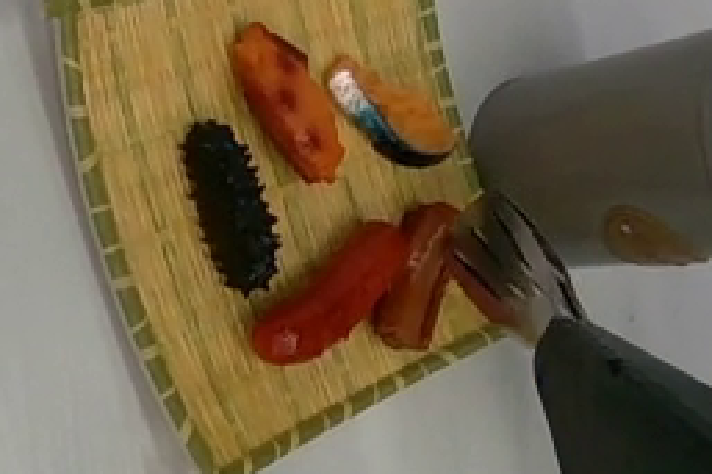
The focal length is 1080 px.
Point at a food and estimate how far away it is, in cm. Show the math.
Position in the image: (283, 95)
Endpoints: (246, 25), (330, 181)
Size in the image = sqrt((330 - 246)^2 + (181 - 25)^2) = 177 px
Actual size: about 7.7 cm
Depth = focal length * actual size / size in the image = 1080 * 7.7 / 177 = 47.0 cm
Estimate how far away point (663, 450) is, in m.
0.11
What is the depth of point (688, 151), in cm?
45.6
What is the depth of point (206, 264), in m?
0.46
